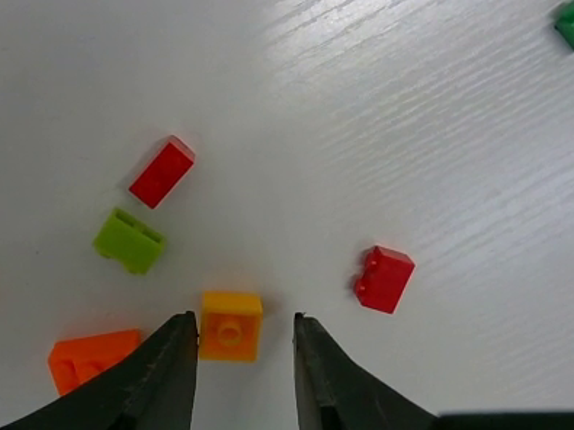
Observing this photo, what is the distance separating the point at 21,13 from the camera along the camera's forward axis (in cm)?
13.0

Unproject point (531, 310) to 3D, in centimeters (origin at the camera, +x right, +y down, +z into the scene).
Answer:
(7.3, 2.8, 16.9)

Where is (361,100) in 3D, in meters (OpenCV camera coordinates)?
(0.018, -0.028, 0.145)

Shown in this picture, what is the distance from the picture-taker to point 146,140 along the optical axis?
0.14m

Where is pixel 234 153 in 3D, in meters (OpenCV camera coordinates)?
(-0.013, -0.015, 0.145)

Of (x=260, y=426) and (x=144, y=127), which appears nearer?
(x=144, y=127)

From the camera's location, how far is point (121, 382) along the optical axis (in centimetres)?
9.4

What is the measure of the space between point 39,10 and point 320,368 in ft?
0.33

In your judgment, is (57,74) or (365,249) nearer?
(57,74)

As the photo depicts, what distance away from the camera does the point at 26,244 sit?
0.480ft

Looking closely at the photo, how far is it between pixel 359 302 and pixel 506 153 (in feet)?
0.18

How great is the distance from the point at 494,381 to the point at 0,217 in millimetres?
151

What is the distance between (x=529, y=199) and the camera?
6.24 inches

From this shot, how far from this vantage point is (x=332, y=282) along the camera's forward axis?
6.27 inches

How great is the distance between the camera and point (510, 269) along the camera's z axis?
164 millimetres

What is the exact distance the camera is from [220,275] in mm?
155

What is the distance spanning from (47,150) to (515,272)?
131 mm

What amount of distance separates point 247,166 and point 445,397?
0.316ft

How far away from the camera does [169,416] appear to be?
114 mm

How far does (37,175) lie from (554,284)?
147 millimetres
